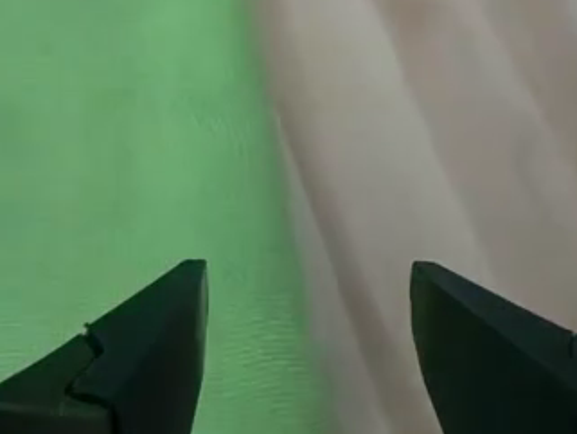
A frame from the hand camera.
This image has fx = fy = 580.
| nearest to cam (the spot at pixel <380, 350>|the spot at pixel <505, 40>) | the spot at pixel <380, 350> |
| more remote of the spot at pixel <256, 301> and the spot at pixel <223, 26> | the spot at pixel <223, 26> |
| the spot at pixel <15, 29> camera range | 169 mm |
